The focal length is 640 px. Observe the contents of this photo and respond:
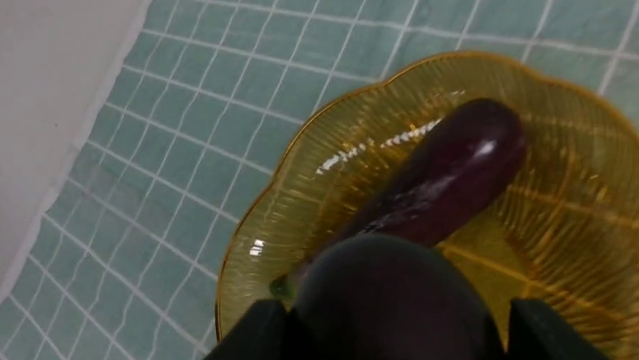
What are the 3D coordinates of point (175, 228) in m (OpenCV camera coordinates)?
(-0.106, 0.036, 0.487)

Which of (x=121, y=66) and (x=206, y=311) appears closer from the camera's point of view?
(x=206, y=311)

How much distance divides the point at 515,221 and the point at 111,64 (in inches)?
19.26

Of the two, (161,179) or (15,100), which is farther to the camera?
(15,100)

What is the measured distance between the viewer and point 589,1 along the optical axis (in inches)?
12.60

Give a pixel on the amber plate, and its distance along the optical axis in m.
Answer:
[604,213], 0.266 m

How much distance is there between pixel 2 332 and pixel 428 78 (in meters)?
0.48

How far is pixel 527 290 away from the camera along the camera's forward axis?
11.18 inches

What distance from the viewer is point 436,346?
94 mm

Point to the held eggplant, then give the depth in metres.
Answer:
[398,325], 0.095 metres

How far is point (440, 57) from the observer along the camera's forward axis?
0.32 meters

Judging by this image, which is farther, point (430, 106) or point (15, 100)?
point (15, 100)

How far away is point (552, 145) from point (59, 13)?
693 millimetres

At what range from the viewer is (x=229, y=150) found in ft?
1.57

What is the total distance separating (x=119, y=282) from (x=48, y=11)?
0.47 meters

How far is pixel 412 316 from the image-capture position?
9.6cm

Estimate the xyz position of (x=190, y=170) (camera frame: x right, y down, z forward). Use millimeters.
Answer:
(-98, -8, 502)

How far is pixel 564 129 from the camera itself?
10.91 inches

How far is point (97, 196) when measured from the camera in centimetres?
58.3
